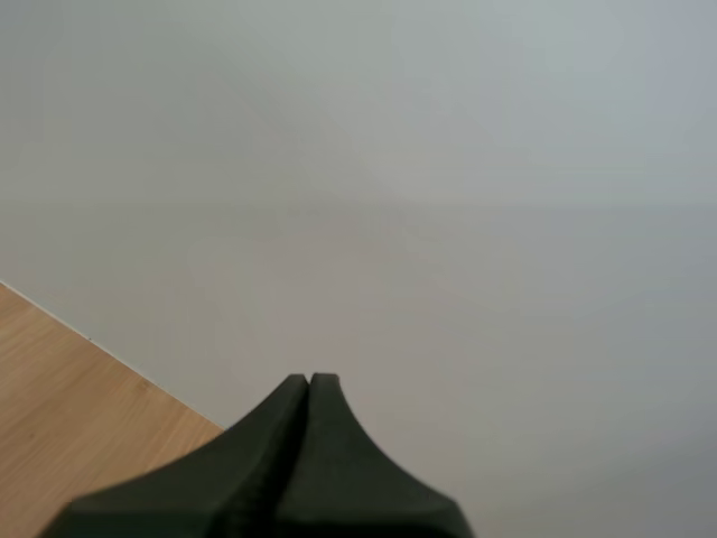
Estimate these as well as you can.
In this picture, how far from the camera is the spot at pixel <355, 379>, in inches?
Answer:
Around 15.8 in.
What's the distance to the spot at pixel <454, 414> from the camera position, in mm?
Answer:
Roughly 399 mm from the viewpoint.
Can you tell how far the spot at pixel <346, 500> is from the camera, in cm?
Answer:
It's about 5.4 cm away.
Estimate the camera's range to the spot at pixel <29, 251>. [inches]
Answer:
I'd say 16.0 in.
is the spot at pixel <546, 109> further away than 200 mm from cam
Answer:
yes
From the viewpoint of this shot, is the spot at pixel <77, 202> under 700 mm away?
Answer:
yes
